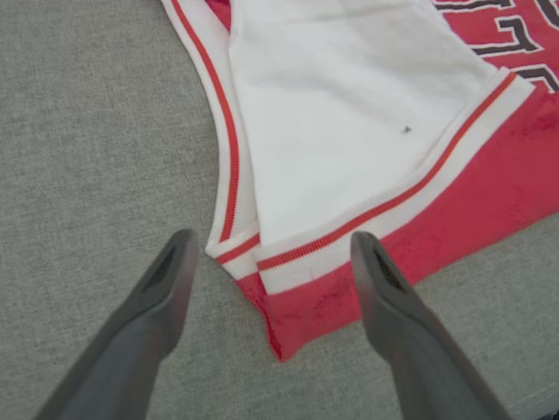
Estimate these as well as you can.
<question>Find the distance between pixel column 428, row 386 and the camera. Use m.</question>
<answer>0.064m</answer>
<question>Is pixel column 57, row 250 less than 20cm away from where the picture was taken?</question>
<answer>yes</answer>
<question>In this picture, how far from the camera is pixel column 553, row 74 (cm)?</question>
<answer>21.3cm</answer>
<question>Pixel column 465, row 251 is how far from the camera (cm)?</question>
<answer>17.0cm</answer>
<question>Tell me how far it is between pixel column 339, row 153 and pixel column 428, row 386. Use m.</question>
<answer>0.114m</answer>
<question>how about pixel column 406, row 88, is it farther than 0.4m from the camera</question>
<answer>no</answer>
